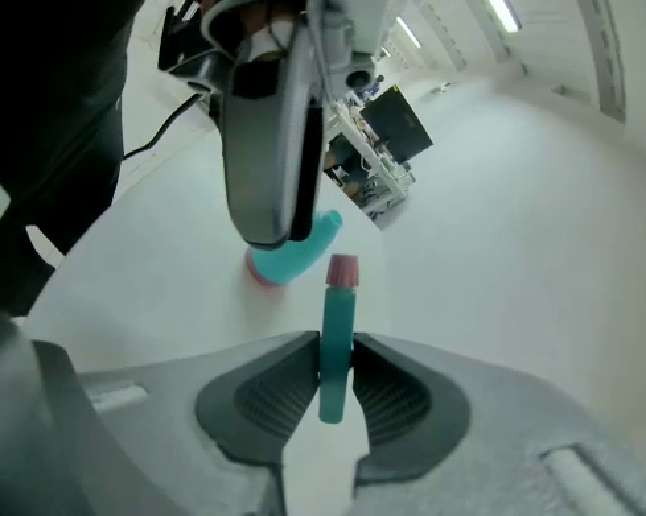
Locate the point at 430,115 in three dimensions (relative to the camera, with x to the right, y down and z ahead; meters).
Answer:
(1.329, -1.764, 1.895)

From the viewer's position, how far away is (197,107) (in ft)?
4.170

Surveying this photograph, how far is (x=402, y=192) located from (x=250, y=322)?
5.714 feet

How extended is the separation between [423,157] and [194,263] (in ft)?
7.837

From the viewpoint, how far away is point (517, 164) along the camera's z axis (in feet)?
3.261

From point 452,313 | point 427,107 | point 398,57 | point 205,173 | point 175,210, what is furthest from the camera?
point 398,57

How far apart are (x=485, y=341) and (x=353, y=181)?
1.758 meters

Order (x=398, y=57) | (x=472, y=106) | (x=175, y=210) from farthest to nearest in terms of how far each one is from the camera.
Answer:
(x=398, y=57) → (x=472, y=106) → (x=175, y=210)

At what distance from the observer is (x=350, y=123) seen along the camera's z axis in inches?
50.35

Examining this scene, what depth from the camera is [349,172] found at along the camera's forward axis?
1.919 m

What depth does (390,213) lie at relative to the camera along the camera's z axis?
187.0 centimetres

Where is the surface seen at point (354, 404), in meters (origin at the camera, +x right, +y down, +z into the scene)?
(0.053, 0.268, 0.323)

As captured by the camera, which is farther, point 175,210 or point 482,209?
point 482,209

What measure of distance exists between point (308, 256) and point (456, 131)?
2518 millimetres

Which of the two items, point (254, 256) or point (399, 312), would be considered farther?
point (399, 312)

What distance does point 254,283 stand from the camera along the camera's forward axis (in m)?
0.287

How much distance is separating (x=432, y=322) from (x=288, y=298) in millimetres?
1073

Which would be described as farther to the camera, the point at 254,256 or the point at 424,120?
the point at 424,120

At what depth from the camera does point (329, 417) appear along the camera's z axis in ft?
0.354

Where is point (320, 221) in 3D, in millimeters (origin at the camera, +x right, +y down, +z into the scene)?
(-3, -43, 227)

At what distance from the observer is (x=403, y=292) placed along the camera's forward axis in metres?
1.339

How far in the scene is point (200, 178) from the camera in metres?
0.276

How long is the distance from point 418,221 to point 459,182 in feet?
1.621
